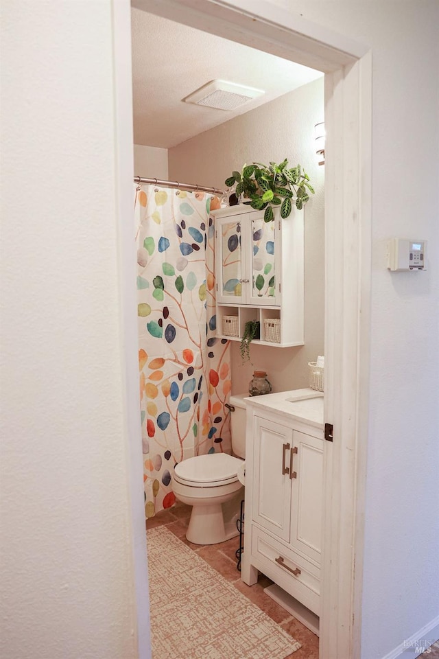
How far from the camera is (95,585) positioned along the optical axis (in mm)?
1052

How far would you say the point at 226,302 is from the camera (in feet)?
9.57

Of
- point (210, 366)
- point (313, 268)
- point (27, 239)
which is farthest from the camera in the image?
point (210, 366)

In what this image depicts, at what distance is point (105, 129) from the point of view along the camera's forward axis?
1003 mm

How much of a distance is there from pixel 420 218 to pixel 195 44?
123 centimetres

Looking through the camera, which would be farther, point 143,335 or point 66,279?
point 143,335

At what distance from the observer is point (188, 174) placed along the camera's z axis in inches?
136

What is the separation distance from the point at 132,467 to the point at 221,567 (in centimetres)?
160

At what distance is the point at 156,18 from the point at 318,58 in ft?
2.70

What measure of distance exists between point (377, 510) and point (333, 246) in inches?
34.3

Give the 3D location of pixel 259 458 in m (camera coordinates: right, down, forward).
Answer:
(0.18, 0.58, 2.17)

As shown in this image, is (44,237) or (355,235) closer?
(44,237)

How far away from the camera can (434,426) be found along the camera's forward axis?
5.86ft

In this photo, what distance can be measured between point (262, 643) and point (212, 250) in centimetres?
205

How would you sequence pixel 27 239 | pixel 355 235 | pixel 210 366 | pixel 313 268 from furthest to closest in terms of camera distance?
pixel 210 366, pixel 313 268, pixel 355 235, pixel 27 239

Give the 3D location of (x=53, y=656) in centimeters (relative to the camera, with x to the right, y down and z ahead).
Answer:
(-35, 68, 101)

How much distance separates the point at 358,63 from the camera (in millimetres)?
1417

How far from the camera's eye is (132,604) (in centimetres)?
109

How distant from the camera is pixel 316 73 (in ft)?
7.76

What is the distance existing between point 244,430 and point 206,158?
1807 millimetres

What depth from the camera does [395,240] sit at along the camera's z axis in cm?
153

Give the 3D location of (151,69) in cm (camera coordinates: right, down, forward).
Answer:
(-32, -123, 230)

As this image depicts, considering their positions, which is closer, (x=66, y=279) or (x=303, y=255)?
(x=66, y=279)
